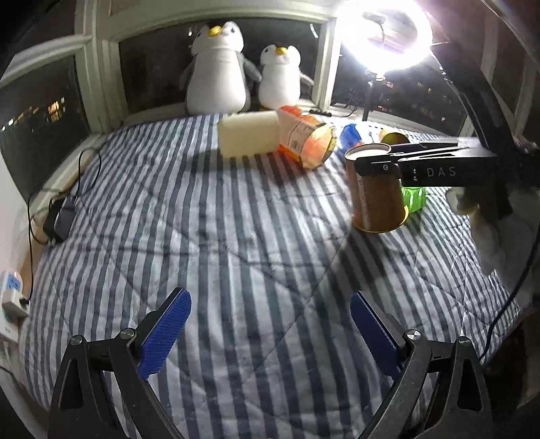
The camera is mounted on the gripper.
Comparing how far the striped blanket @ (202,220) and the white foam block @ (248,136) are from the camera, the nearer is the striped blanket.
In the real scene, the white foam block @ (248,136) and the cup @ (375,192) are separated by 20.8cm, point to point.
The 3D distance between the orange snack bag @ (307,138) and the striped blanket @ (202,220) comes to 17.9cm.
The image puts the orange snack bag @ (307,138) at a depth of 26.9cm.
